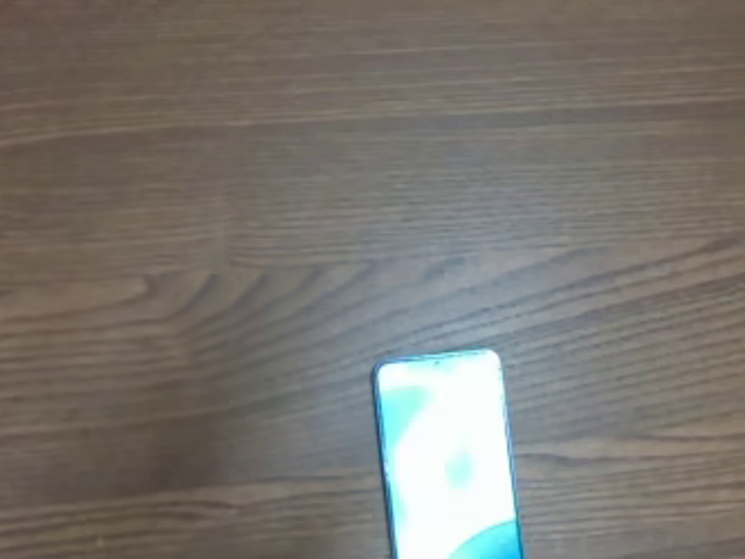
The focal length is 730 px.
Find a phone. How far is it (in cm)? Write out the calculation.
Position in the image: (447, 459)
Edges: (388, 499), (512, 484)
Apparent span = √((512 - 388)² + (499 - 484)²) = 125 px
Actual span ≈ 7.4 cm
Depth = focal length × actual span / apparent span = 730 × 7.4 / 125 = 43.2 cm
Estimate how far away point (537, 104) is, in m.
0.47
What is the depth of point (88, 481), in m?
0.40
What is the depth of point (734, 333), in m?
0.47
